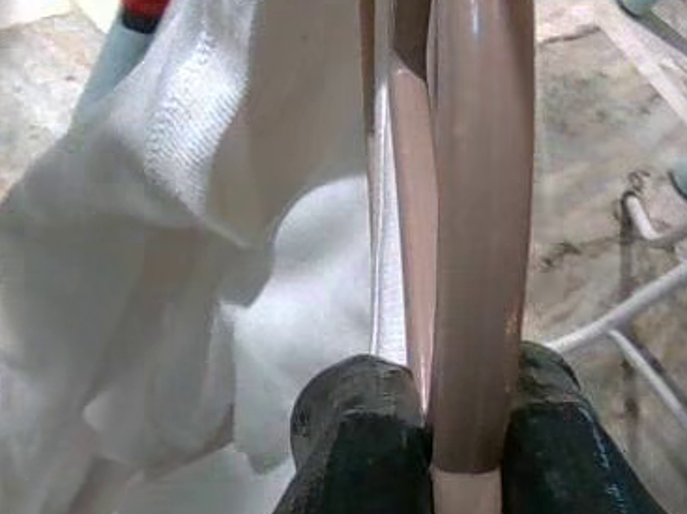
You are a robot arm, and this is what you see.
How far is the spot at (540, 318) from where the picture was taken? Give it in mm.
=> 1045 mm
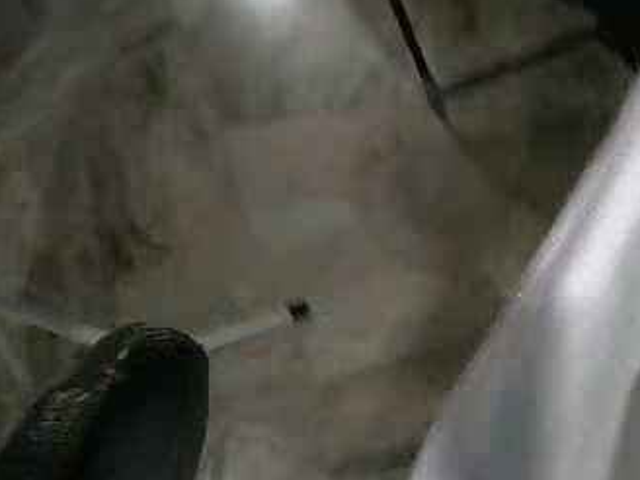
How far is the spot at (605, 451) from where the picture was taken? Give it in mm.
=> 115 mm
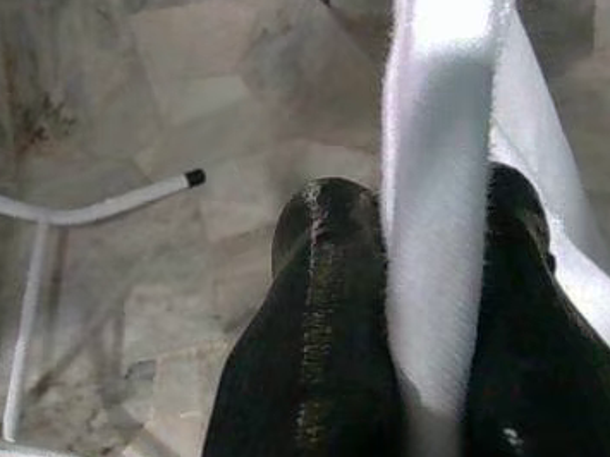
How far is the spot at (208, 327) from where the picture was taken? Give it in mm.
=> 934 mm
